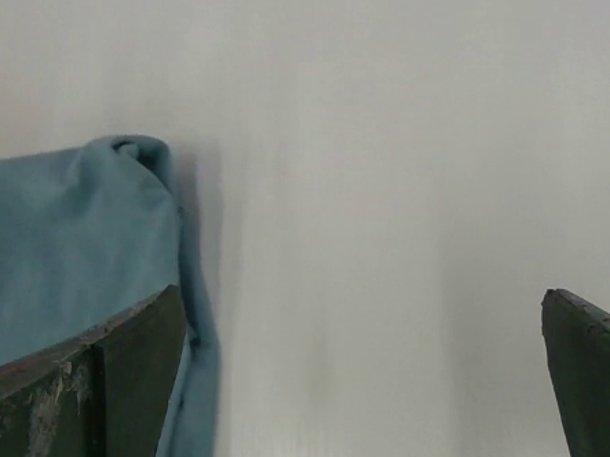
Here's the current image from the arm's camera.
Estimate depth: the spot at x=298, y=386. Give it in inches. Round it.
12 in
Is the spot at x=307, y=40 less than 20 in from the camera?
Yes
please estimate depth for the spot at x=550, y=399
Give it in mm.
239 mm
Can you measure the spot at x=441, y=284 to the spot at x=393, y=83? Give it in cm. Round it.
12 cm
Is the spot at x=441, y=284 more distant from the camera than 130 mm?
Yes
